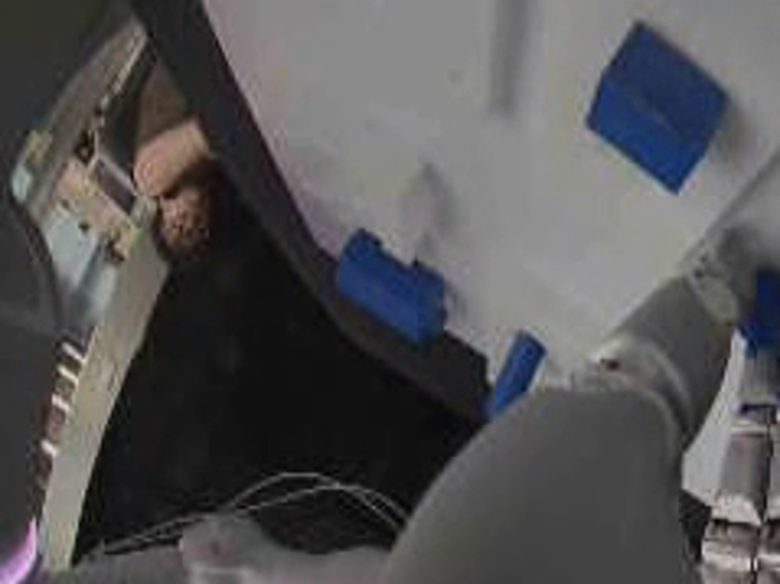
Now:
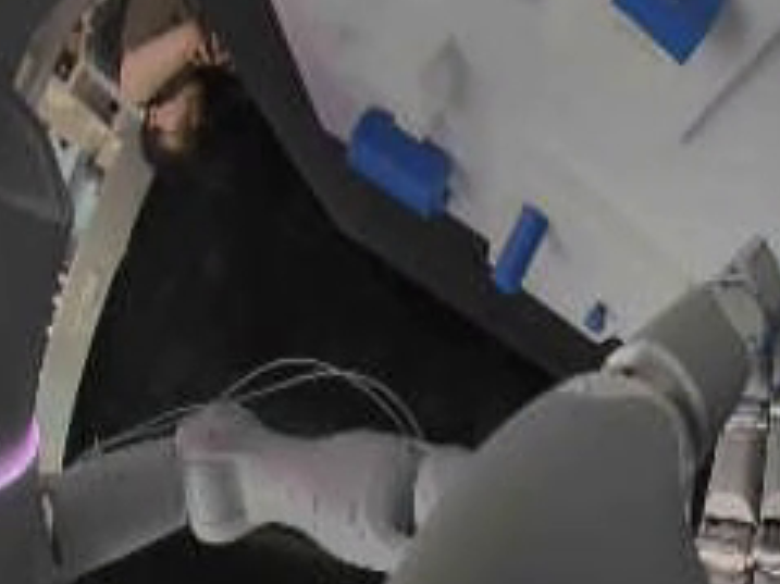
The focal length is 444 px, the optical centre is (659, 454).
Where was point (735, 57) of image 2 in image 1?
[739, 173]
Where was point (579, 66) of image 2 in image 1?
[563, 190]
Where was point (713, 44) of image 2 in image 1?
[711, 164]
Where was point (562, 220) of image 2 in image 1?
[562, 348]
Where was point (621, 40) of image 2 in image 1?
[603, 167]
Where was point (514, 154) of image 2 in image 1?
[503, 281]
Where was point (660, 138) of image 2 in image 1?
[658, 265]
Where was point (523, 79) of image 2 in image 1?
[506, 205]
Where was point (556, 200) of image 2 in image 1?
[553, 329]
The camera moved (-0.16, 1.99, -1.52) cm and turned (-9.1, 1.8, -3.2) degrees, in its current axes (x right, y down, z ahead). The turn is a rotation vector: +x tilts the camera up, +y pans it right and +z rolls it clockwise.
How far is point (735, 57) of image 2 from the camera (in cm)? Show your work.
In image 1: (739, 173)
Lens distortion: too large to triangulate
Estimated depth ≈ 9.2 cm
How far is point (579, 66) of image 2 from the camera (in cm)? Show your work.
In image 1: (563, 190)
Lens distortion: too large to triangulate
Estimated depth ≈ 12.2 cm
